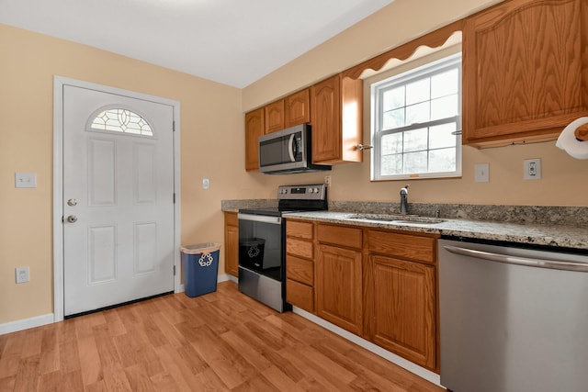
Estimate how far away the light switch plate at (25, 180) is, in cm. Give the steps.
Edge pixels: (14, 180), (36, 180)
Real span ≈ 17.7 cm
Span in the image = 36 - 14 = 22 px
Focal length ≈ 270 px
Distance = focal length · real span / span in the image = 270 · 17.7 / 22 = 217.2 cm
